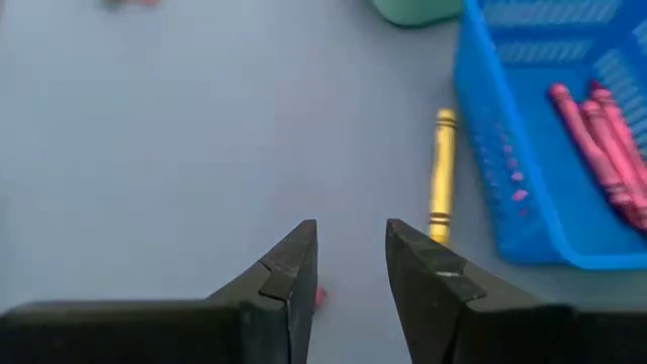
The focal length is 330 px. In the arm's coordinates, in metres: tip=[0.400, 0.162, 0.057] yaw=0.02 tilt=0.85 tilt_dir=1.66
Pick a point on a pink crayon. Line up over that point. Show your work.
Pink crayon: pixel (601, 165)
Going straight down, the gripper lands at: (351, 274)
Gap right in the picture ≈ 0.137 m
Gap up in the picture ≈ 0.055 m
Picture right, in the arm's axes = (cos(yaw), sin(yaw)) = (cos(0.02), sin(0.02)) = (1.000, 0.020)
Picture up, in the arm's axes = (-sin(yaw), cos(yaw)) = (-0.020, 1.000)
Move = gap right * picture right + gap up * picture up = 0.137 * (1.000, 0.020) + 0.055 * (-0.020, 1.000) = (0.136, 0.058) m
New position = tip + move = (0.400, 0.162) + (0.136, 0.058) = (0.536, 0.220) m
Distance to move = sqrt(0.136^2 + 0.058^2) = 0.148 m
Lined up to begin with (within 0.02 m)? 0.148 >= 0.02, so no
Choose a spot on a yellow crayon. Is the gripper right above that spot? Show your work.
Yellow crayon: pixel (446, 124)
Going straight down, the gripper lands at: (351, 274)
Gap right in the picture ≈ 0.059 m
Gap up in the picture ≈ 0.083 m
Picture right, in the arm's axes = (cos(yaw), sin(yaw)) = (cos(0.02), sin(0.02)) = (1.000, 0.020)
Picture up, in the arm's axes = (-sin(yaw), cos(yaw)) = (-0.020, 1.000)
Move = gap right * picture right + gap up * picture up = 0.059 * (1.000, 0.020) + 0.083 * (-0.020, 1.000) = (0.057, 0.084) m
New position = tip + move = (0.400, 0.162) + (0.057, 0.084) = (0.457, 0.246) m
Distance to move = sqrt(0.057^2 + 0.084^2) = 0.102 m
Lined up (within 0.02 m)? 0.102 >= 0.02, so no
